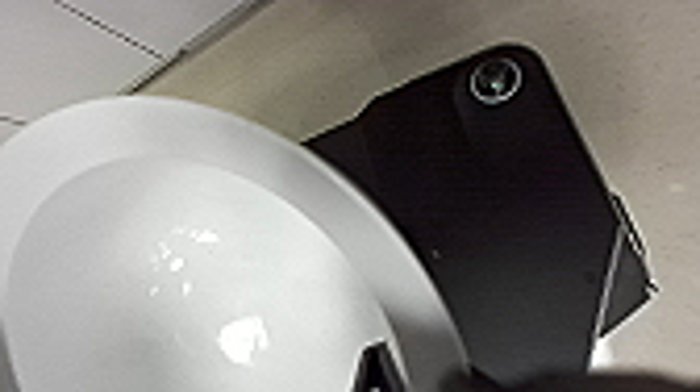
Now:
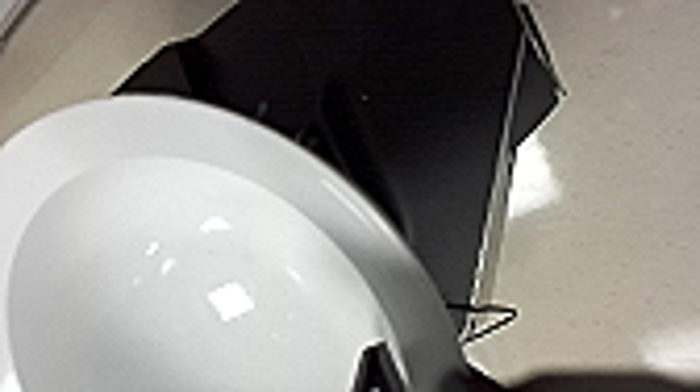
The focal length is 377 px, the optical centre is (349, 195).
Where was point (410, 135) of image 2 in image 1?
[484, 307]
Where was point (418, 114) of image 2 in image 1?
[495, 286]
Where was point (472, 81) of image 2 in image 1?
[560, 264]
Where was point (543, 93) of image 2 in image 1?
[635, 289]
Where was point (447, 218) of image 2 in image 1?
out of view
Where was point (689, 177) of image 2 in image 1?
out of view
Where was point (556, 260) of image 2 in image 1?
out of view
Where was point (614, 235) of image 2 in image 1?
out of view
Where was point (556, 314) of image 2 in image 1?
out of view
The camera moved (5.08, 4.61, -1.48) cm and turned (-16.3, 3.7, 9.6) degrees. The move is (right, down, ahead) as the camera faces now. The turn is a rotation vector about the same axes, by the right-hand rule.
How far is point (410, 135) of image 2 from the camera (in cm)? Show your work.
In image 1: (484, 307)
Lens distortion: small
Corrected for the turn = (484, 307) rotated by (16.3, -3.7, -9.6) degrees = (460, 175)
Disparity in x = 460 − 410 = 50 px
Pixels from centre = 460 − 349 = 111 px
Depth = (focal length × move right − pixels from centre × move ahead) ÷ disparity = (377 × 5.08 − 111 × (-1.48)) ÷ 50 = (1915.16 − (-164.28)) ÷ 50 = 2079.44 ÷ 50 = 41.6 cm
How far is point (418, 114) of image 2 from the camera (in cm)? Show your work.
In image 1: (495, 286)
Lens distortion: small
Corrected for the turn = (495, 286) rotated by (16.3, -3.7, -9.6) degrees = (469, 154)
Disparity in x = 469 − 418 = 51 px
Pixels from centre = 469 − 349 = 120 px
Depth = (focal length × move right − pixels from centre × move ahead) ÷ disparity = (377 × 5.08 − 120 × (-1.48)) ÷ 51 = (1915.16 − (-177.6)) ÷ 51 = 2092.76 ÷ 51 = 41.0 cm
